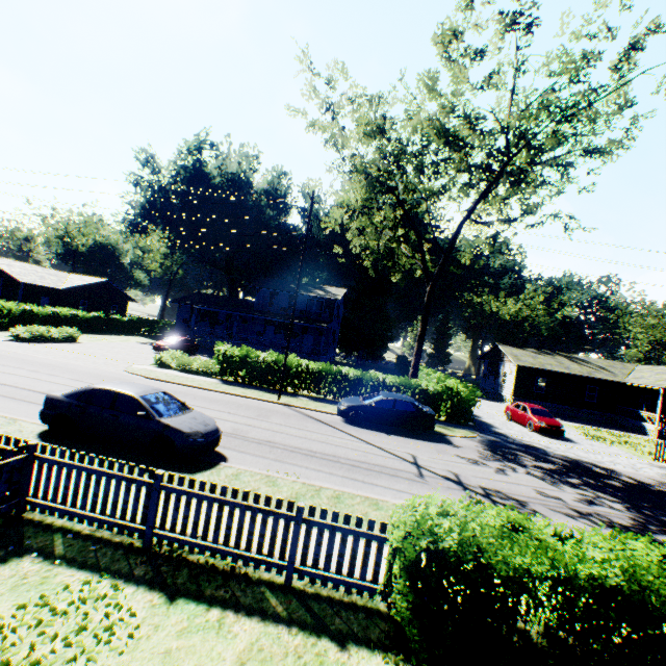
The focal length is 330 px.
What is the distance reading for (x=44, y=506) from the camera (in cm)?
595

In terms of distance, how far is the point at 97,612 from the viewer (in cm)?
436

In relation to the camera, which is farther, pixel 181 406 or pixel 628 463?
pixel 628 463

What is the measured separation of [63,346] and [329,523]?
2914 cm

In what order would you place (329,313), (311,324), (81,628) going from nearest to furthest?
(81,628) → (311,324) → (329,313)

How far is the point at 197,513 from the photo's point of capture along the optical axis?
18.6ft

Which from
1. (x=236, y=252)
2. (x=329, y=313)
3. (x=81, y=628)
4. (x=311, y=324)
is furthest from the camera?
(x=236, y=252)

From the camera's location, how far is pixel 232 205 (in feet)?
182

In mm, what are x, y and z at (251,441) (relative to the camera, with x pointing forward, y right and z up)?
(11641, -2856, -3801)

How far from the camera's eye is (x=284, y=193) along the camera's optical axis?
6372cm

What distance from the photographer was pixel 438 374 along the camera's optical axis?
30500 millimetres

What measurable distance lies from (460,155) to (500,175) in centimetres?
370

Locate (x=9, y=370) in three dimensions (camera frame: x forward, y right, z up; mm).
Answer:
(15648, -15184, -1785)

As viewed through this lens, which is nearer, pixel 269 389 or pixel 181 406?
pixel 181 406

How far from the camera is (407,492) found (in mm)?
9633

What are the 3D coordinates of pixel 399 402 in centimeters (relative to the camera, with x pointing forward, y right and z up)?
(1664, 330, -346)

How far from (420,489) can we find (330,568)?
5418mm

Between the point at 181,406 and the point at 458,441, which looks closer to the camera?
the point at 181,406

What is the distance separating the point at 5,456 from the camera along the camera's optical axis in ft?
18.4

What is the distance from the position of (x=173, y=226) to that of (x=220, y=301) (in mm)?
19443

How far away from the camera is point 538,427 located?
21688 millimetres

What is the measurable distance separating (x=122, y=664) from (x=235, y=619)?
134cm

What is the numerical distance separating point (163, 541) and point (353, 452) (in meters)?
7.57
